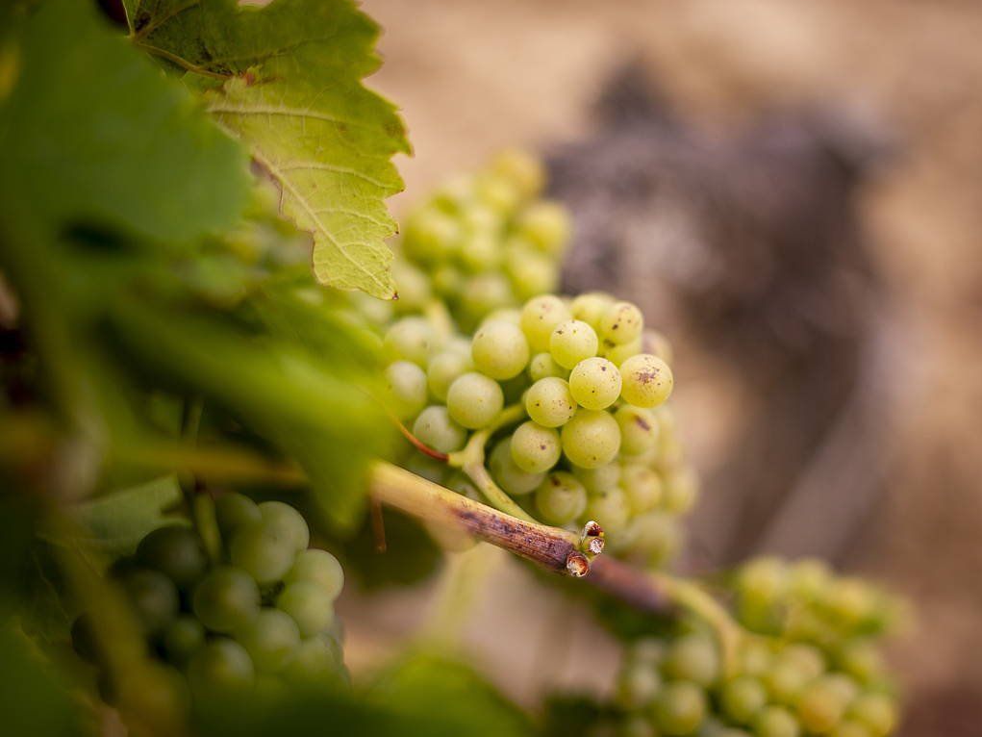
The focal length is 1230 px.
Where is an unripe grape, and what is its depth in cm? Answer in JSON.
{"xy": [174, 553], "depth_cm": 21.5}
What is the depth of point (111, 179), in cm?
17.4
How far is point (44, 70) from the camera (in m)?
0.172
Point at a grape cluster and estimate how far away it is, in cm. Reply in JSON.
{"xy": [564, 419], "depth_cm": 23.1}
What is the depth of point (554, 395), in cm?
23.0
